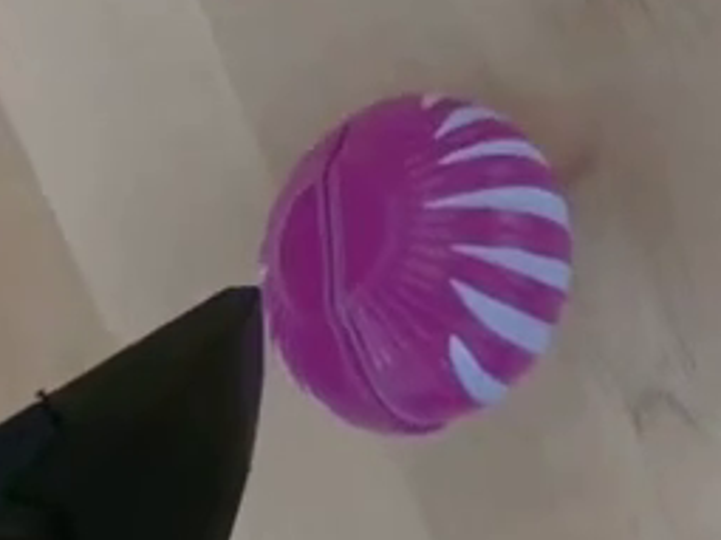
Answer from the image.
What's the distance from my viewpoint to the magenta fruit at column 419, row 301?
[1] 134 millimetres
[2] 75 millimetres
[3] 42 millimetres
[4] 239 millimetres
[1] 134 millimetres
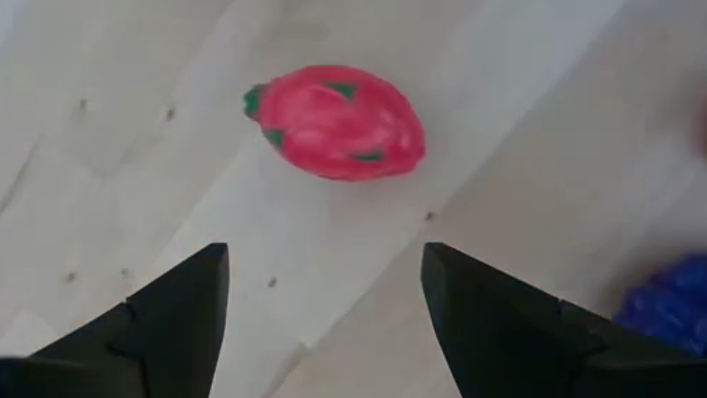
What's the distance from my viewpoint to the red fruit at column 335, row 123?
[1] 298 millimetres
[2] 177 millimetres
[2] 177 millimetres
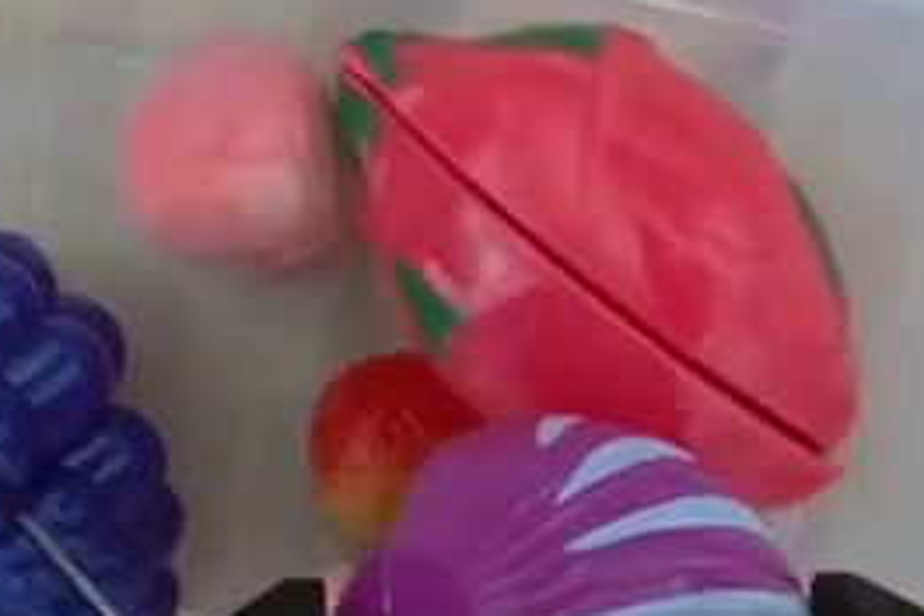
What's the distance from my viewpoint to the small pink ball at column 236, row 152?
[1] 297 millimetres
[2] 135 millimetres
[2] 135 millimetres
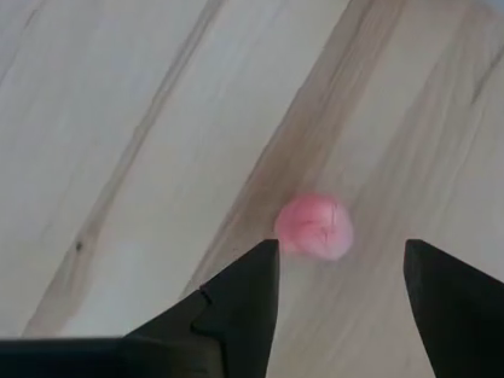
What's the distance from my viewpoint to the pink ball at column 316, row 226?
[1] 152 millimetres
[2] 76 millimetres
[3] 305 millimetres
[1] 152 millimetres
